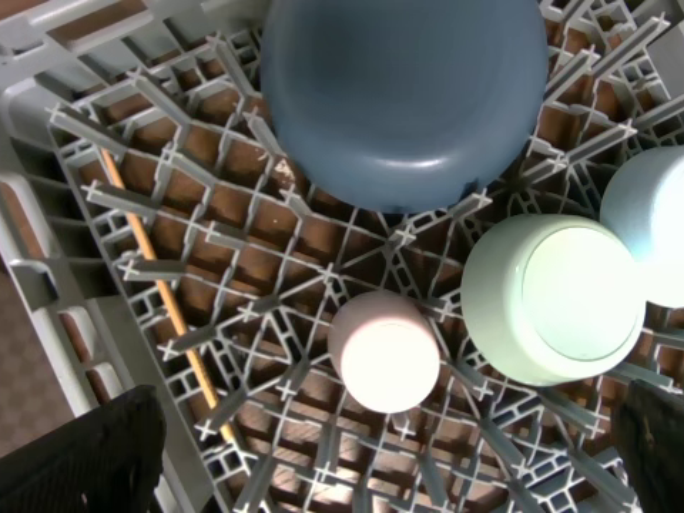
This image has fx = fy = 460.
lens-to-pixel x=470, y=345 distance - 35.6 cm.
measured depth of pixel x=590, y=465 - 32.7 cm.
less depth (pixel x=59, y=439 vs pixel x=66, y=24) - Pixel x=59, y=439.
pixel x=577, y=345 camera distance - 26.2 cm.
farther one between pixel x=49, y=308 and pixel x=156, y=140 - Pixel x=156, y=140.
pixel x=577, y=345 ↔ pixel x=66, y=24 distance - 38.2 cm.
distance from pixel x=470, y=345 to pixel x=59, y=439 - 32.1 cm.
